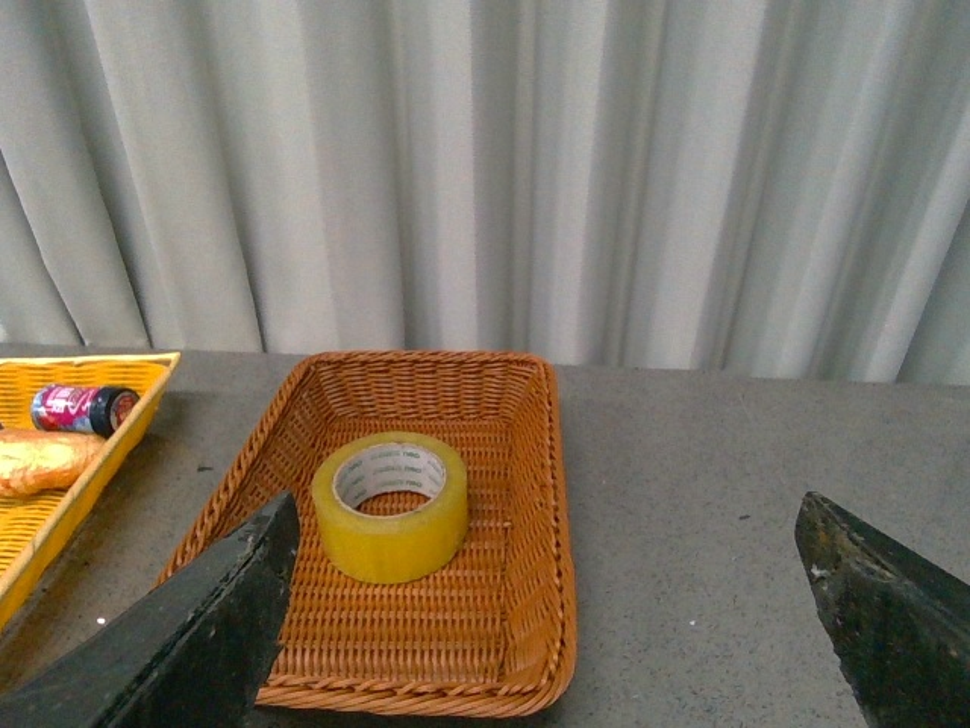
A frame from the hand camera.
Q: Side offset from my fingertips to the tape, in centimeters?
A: 7.9 centimetres to the left
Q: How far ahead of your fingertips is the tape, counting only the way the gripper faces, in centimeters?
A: About 20.8 centimetres
